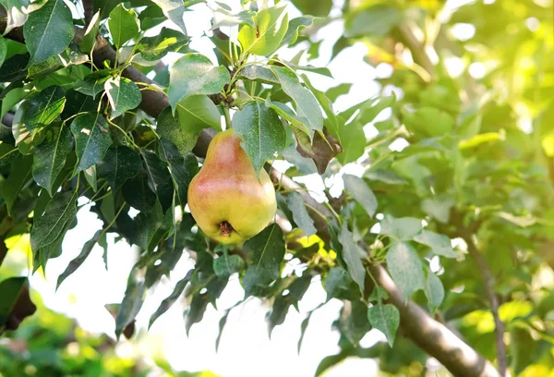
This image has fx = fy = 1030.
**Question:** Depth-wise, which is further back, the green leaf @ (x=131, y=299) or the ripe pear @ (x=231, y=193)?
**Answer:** That would be the green leaf.

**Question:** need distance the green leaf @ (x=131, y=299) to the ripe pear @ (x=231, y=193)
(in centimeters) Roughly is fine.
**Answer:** About 24 centimeters.

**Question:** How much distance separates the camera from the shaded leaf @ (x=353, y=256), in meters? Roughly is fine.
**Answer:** Roughly 0.85 meters from the viewpoint.

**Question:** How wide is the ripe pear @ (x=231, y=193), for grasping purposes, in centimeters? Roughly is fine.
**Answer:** I'd estimate 6 centimeters.

